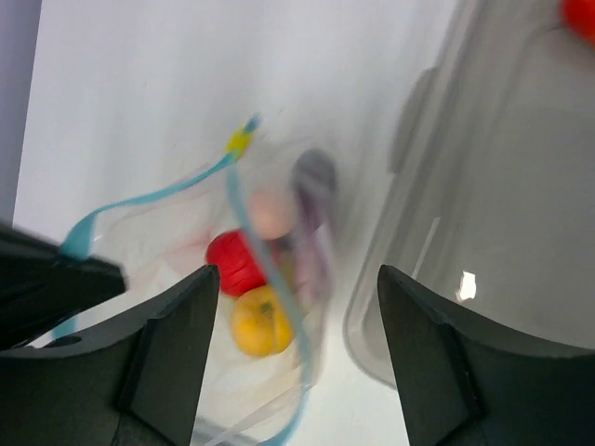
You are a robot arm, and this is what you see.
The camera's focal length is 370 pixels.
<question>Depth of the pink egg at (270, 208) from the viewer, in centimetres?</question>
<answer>The camera sees the pink egg at (270, 208) at a depth of 32.8 centimetres.</answer>
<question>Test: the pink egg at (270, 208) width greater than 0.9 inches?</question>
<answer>yes</answer>
